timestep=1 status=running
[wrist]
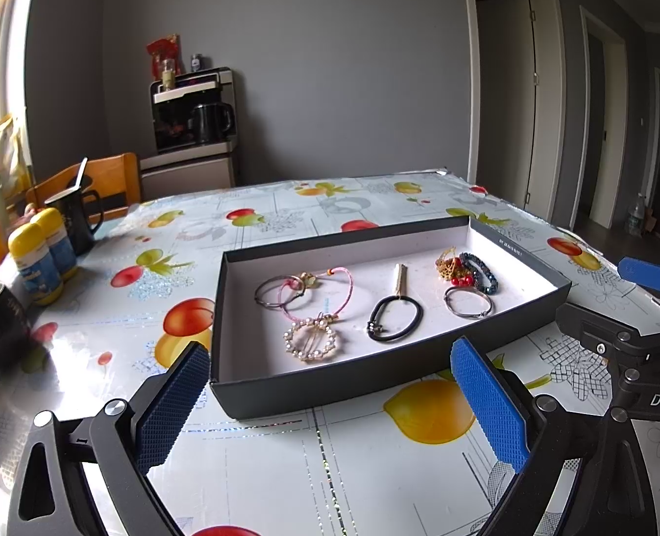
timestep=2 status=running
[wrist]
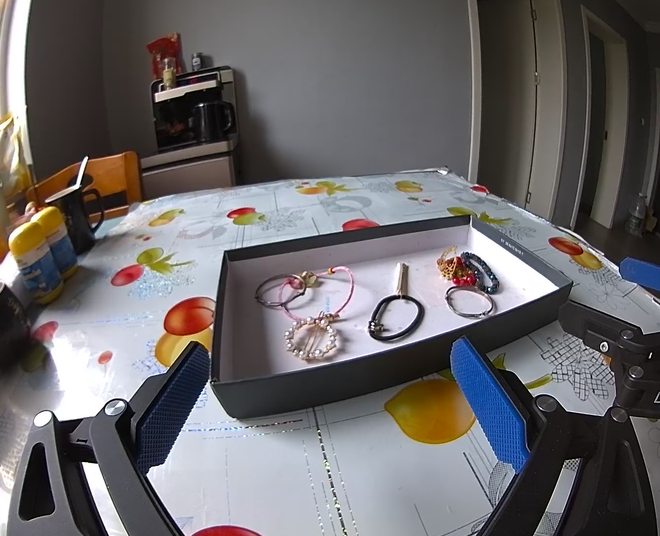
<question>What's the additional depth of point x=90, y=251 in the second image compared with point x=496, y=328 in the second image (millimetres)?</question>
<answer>Around 220 mm</answer>
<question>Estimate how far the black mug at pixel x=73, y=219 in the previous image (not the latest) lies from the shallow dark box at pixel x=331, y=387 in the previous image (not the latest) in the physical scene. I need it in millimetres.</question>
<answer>Around 522 mm</answer>
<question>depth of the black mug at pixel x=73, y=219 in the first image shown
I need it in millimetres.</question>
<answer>Around 384 mm</answer>
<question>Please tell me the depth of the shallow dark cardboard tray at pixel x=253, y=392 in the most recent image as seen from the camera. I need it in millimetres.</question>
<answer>Around 160 mm</answer>
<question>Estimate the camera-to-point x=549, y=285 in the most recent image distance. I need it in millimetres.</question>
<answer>Around 234 mm</answer>
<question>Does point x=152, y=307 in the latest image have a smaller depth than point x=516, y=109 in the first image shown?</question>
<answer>Yes</answer>
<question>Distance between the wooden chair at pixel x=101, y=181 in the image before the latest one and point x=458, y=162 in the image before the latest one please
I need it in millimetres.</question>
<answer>Around 1713 mm</answer>
